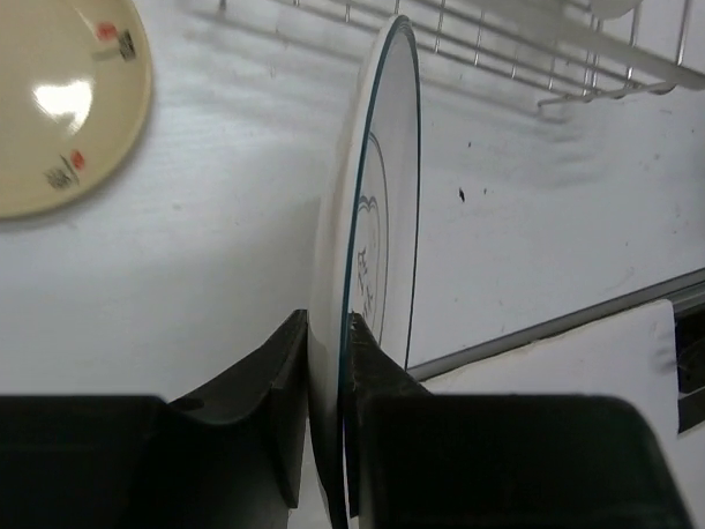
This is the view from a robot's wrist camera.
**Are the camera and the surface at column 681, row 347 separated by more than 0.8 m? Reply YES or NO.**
NO

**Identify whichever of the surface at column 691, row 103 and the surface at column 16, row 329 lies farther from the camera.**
the surface at column 691, row 103

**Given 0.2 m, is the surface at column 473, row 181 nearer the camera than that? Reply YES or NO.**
NO

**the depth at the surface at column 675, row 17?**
0.390 m

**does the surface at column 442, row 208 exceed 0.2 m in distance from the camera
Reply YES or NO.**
YES

